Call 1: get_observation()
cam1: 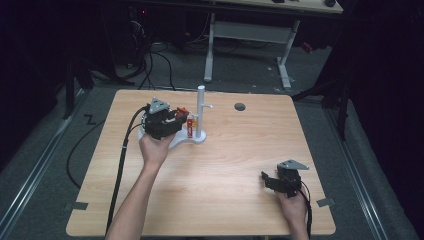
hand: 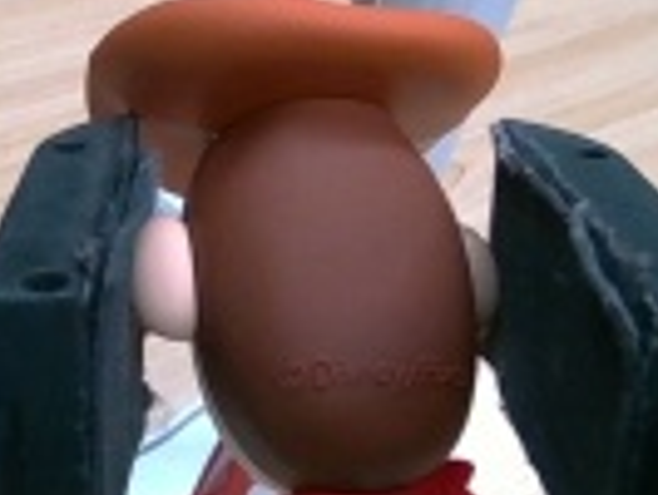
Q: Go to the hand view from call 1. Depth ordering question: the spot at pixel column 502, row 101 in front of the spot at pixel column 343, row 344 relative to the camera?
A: No.
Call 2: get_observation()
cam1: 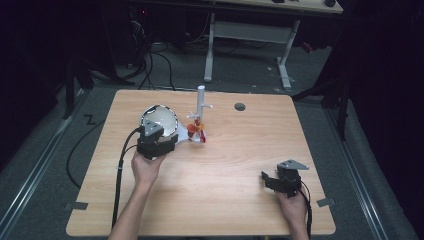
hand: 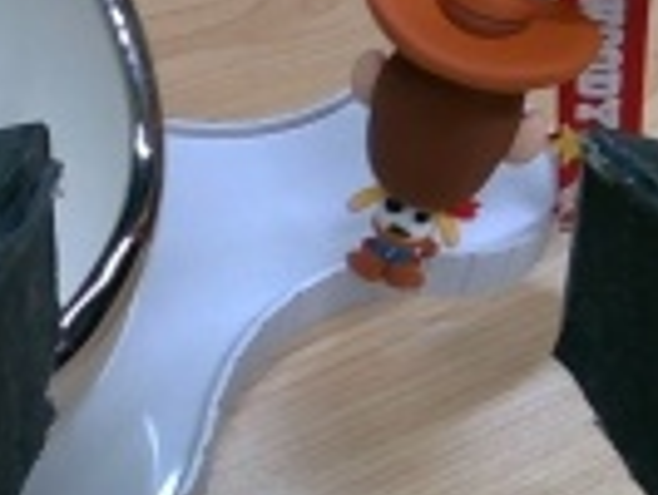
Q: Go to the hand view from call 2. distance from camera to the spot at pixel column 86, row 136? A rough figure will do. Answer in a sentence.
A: The depth is 18 cm.
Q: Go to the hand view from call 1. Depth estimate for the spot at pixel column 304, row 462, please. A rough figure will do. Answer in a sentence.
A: That's 9 cm.
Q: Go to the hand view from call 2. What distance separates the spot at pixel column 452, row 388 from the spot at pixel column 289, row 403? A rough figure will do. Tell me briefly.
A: Around 4 cm.
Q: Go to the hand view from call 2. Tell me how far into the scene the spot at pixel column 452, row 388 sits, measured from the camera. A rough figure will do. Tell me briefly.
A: 23 cm, roughly.
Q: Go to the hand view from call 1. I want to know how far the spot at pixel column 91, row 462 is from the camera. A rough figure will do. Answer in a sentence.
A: I'd say 8 cm.
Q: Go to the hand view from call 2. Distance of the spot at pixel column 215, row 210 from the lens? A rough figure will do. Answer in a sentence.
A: It's about 24 cm away.
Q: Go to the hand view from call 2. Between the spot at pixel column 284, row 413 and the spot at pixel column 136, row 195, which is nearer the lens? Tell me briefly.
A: The spot at pixel column 136, row 195, I think.
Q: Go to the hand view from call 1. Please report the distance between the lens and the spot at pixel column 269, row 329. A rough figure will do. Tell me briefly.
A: Roughly 9 cm from the viewpoint.
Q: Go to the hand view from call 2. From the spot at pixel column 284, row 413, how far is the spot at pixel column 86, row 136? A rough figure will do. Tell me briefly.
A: ~7 cm
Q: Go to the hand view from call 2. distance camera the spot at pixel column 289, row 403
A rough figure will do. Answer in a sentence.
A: The depth is 23 cm.
